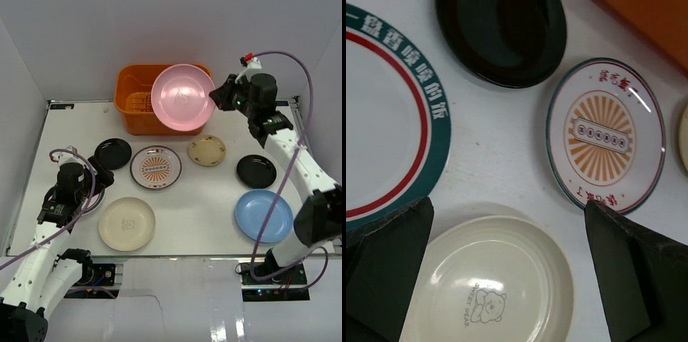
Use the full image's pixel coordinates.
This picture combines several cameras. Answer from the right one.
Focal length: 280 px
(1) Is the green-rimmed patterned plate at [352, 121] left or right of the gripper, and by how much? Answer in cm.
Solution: Left by 13.8 centimeters
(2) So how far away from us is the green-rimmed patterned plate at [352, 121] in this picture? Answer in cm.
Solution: Around 23.9 centimeters
